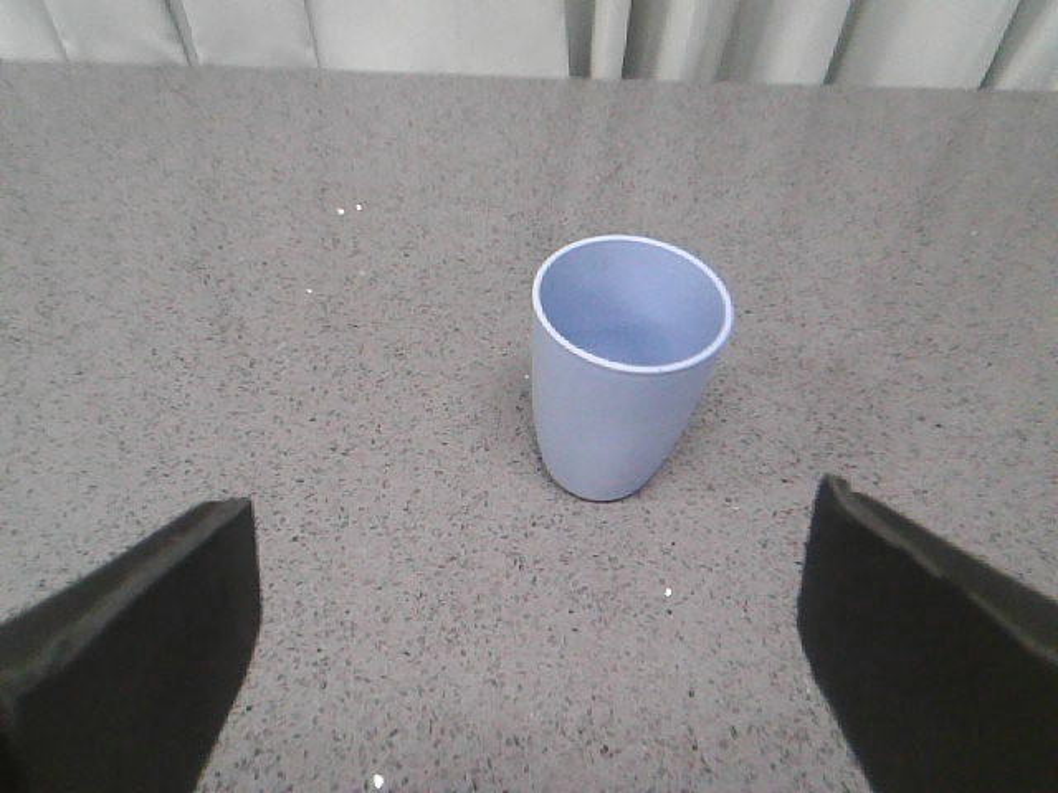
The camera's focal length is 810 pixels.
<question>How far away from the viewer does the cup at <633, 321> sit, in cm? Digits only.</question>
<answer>36.7</answer>
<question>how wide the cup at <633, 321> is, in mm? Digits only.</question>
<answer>71</answer>
